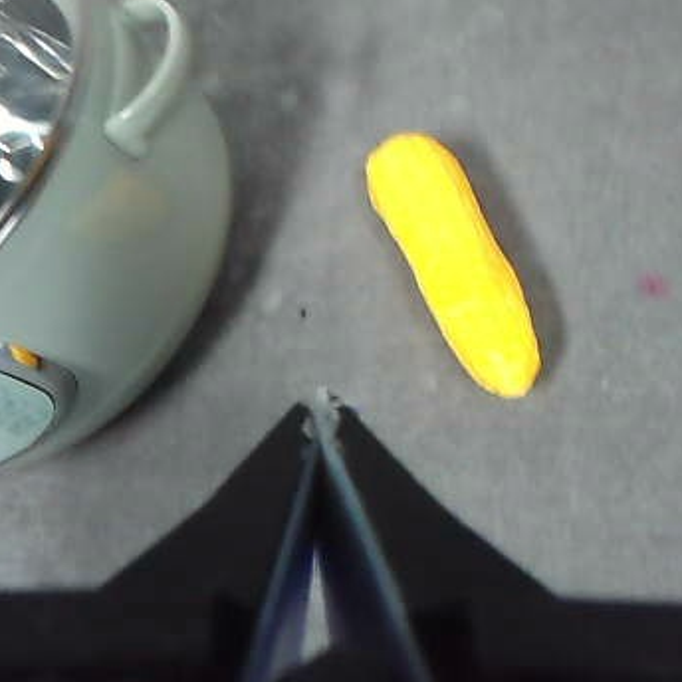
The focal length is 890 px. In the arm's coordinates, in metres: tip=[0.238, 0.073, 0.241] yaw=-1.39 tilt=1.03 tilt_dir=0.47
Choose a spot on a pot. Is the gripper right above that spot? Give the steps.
Pot: pixel (145, 225)
Spot straight below the gripper: (612, 671)
Gap right in the image ≈ -0.155 m
Gap up in the image ≈ 0.176 m
Image right, in the arm's axes = (cos(yaw), sin(yaw)) = (cos(-1.39), sin(-1.39)) = (0.180, -0.984)
Image up, in the arm's axes = (-sin(yaw), cos(yaw)) = (0.984, 0.180)
Move = gap right × image right + gap up × image up = -0.155 × (0.180, -0.984) + 0.176 × (0.984, 0.180) = (0.145, 0.184) m
Target = tip + move = (0.238, 0.073) + (0.145, 0.184) = (0.383, 0.257) m
Length of the move = √(0.145² + 0.184²) = 0.234 m
Lined up (within 0.02 m)? 0.234 ≥ 0.02, so no
